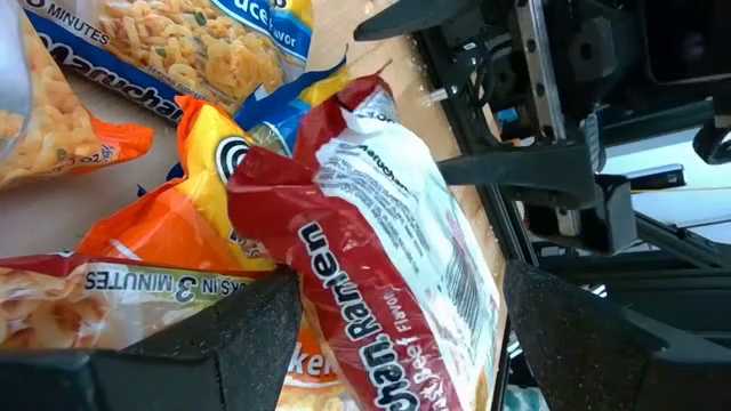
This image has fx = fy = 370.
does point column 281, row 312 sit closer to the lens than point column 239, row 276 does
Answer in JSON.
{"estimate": true}
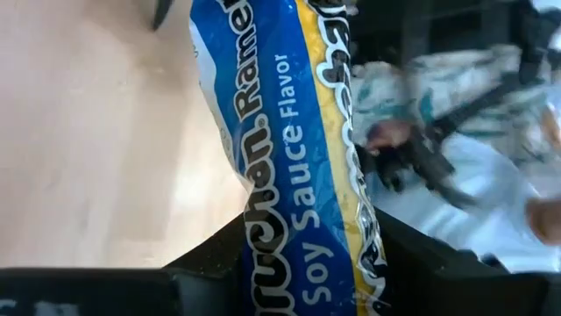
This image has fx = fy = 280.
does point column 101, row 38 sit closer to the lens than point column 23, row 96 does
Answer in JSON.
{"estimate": false}
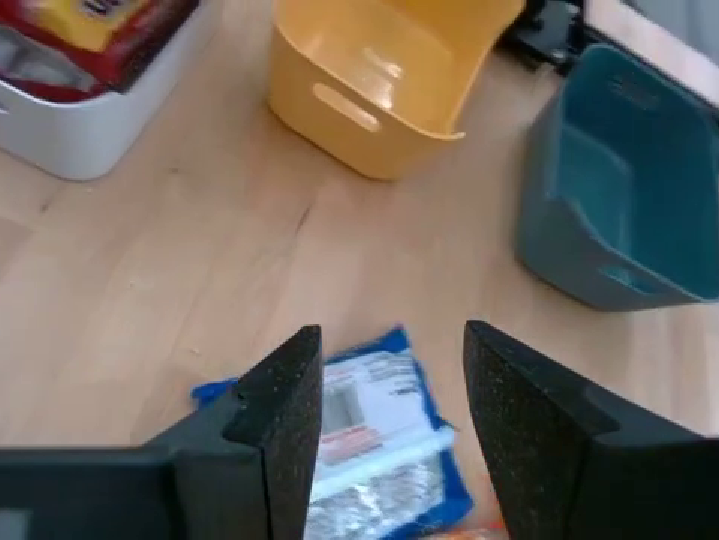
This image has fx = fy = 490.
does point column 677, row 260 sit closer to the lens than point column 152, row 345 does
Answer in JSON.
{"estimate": false}
